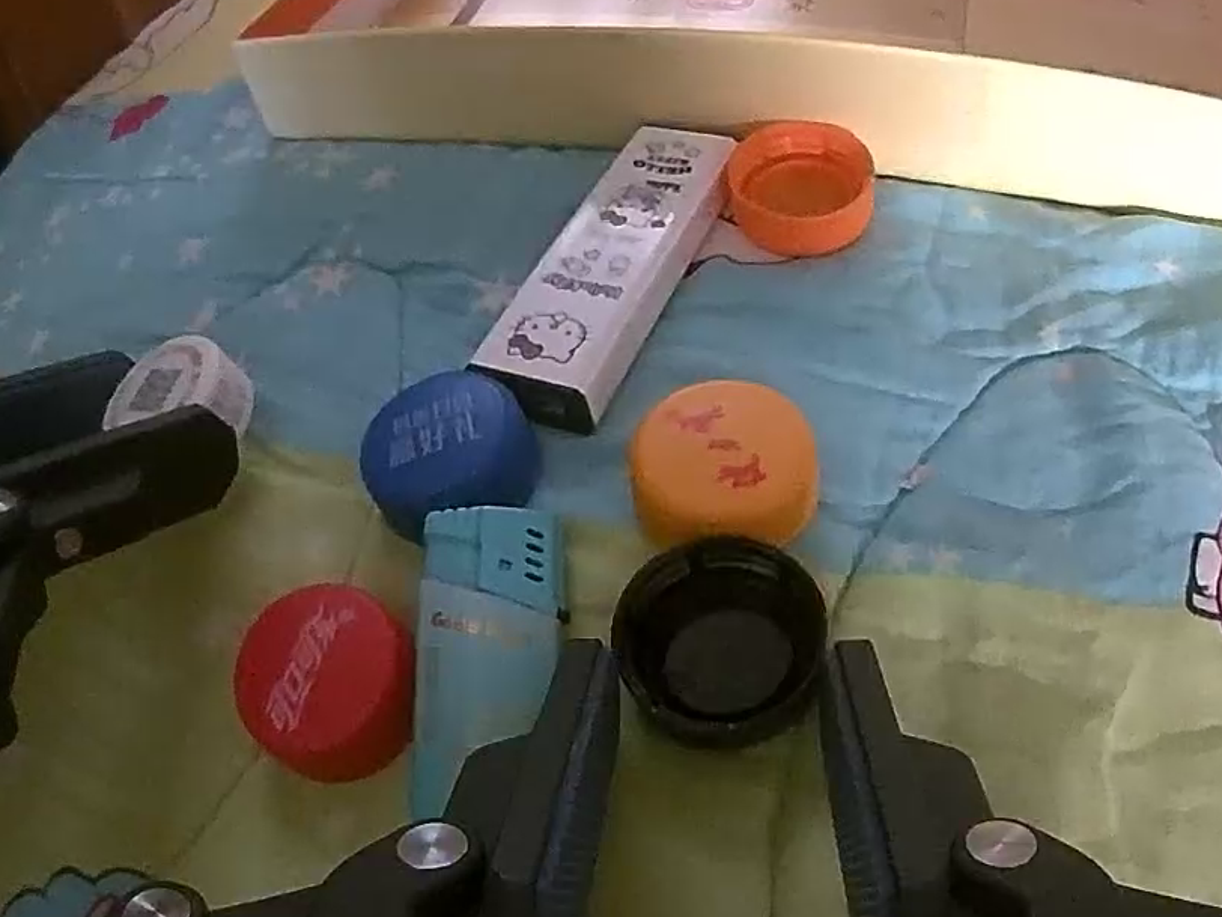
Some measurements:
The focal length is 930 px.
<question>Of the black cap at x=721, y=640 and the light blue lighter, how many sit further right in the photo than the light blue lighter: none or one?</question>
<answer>one</answer>
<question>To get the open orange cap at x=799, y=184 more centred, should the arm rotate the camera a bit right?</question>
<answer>yes</answer>
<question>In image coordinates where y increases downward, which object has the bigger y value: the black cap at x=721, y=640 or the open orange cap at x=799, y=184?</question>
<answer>the black cap</answer>
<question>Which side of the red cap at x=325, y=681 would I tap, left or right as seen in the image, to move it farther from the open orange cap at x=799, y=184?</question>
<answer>right</answer>
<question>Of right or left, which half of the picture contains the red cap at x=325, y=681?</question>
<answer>left</answer>
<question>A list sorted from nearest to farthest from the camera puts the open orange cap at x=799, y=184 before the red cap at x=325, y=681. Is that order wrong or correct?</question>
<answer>wrong</answer>
